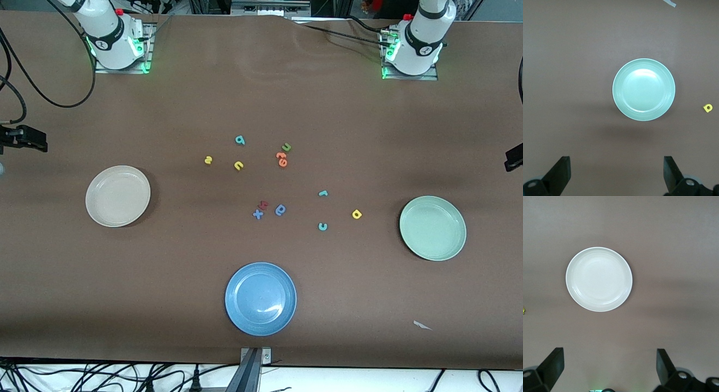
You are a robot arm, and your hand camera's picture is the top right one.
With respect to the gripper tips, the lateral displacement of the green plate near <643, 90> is 6.2 cm right.
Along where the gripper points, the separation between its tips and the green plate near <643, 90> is 35.9 cm.
